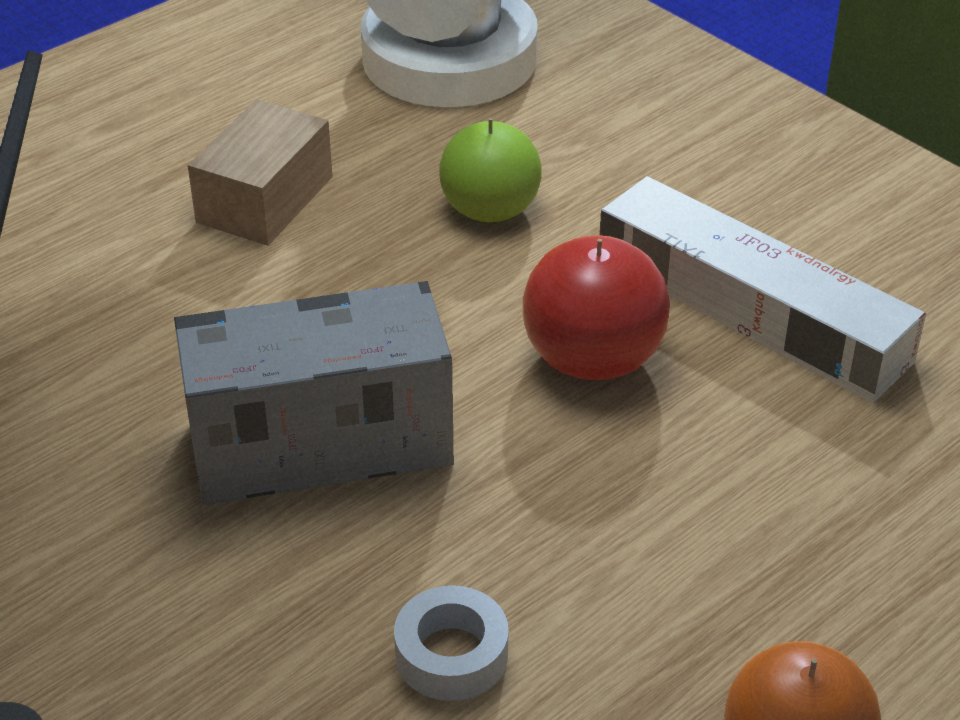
Input: Is distance camera to the box near (769, 289) smaller than 61 cm? True or false?
Output: false
Input: distance camera the surface at (329, 332)
Output: 88.2 cm.
Input: closer one? the surface at (85, 602) / the block near (261, 171)
Output: That would be the surface at (85, 602).
Input: What is the direct line distance between the box near (769, 289) and the block near (261, 171)?
Output: Best guess: 31.4 cm.
